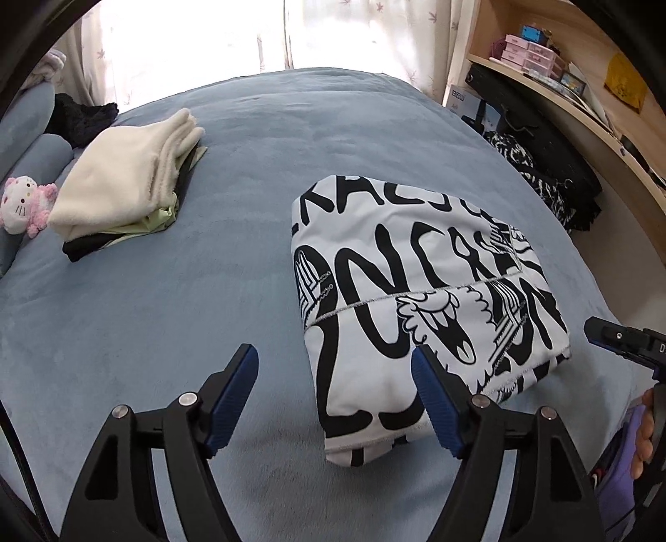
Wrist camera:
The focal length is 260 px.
Can you tell how far the spot at (538, 203) is from the camera, in cm? 44
Give me the range from the camera to the spot at (403, 186). (in cm) 31
Depth of the spot at (463, 146) from the viewer, in cm? 54
Answer this for the image: the spot at (322, 184) closer to the camera than the spot at (374, 432)? No
Is the spot at (483, 109) at a shallower depth than the spot at (265, 199)? No
I'm wondering how far the spot at (463, 146) is from the spot at (374, 432). (in cm) 67
